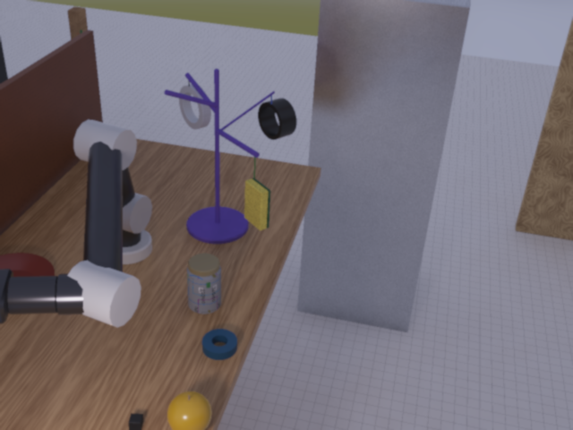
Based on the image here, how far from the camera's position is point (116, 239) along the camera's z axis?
1.232 m

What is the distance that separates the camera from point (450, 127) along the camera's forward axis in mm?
4206

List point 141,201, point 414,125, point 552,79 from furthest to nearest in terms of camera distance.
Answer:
point 552,79
point 414,125
point 141,201

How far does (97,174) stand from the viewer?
52.79 inches

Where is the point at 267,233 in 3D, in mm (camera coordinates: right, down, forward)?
(-49, 47, 1747)

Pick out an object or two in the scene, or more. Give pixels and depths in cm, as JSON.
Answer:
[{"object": "jar", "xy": [204, 283], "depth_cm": 142.4}]

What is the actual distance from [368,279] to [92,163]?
1.398 metres

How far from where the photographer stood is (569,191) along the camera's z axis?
3092 millimetres

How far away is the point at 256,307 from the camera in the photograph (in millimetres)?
1503

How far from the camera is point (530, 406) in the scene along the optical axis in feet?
7.703

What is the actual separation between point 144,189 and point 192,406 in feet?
2.810

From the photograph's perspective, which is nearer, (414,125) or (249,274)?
(249,274)

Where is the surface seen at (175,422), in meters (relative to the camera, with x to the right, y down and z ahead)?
(-0.190, 0.353, 1.171)

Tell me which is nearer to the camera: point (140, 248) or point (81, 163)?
point (140, 248)

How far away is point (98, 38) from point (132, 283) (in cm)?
451.1

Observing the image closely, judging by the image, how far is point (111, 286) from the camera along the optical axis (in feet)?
3.679

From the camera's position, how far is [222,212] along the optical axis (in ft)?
5.878

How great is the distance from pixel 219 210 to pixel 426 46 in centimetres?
82.2
